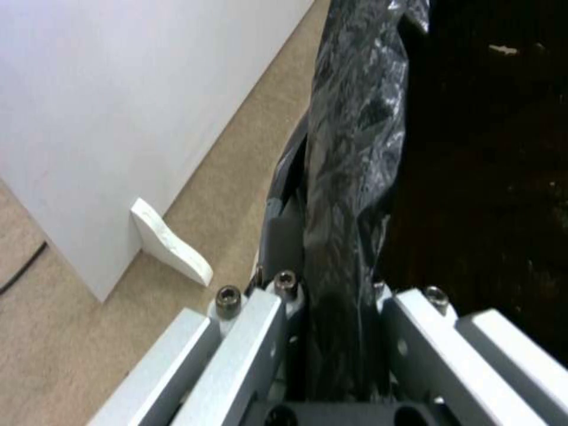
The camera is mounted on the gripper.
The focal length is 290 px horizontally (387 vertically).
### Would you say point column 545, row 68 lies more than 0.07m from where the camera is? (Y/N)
Y.

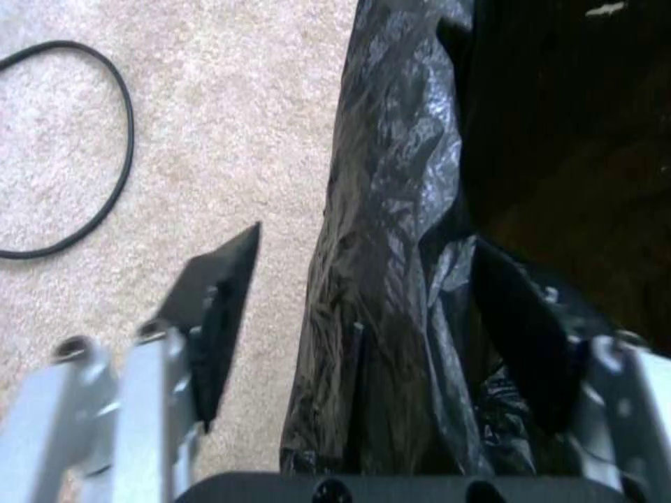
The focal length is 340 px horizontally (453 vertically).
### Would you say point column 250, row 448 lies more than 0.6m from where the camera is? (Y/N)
N.

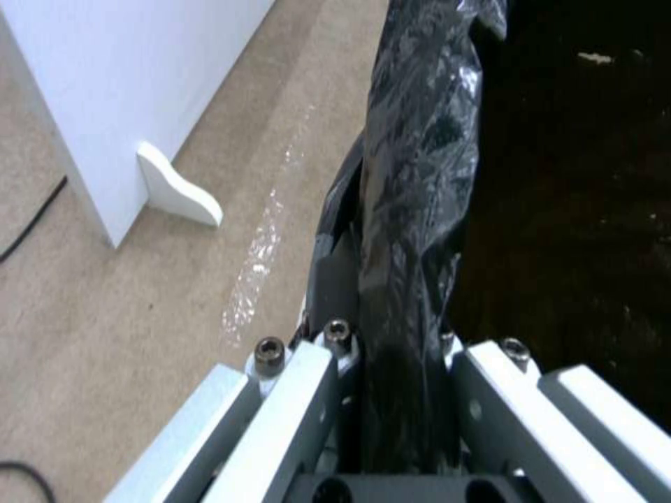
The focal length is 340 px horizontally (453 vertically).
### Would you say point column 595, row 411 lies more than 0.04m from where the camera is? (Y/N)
Y.

